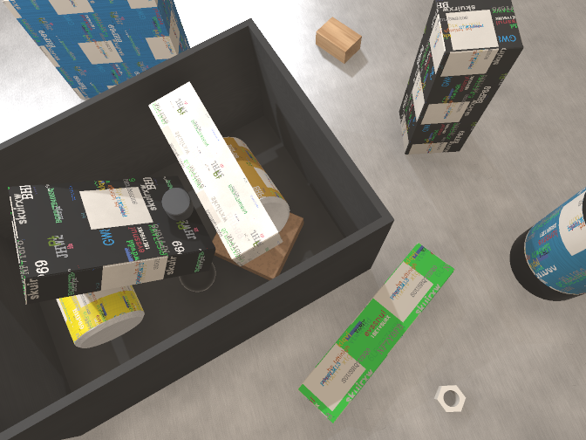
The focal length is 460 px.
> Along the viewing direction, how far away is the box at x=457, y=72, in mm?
Depth: 448 mm.
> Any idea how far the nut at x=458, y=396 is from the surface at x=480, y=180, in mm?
About 261 mm apart.
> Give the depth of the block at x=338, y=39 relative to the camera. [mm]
640 mm or so.
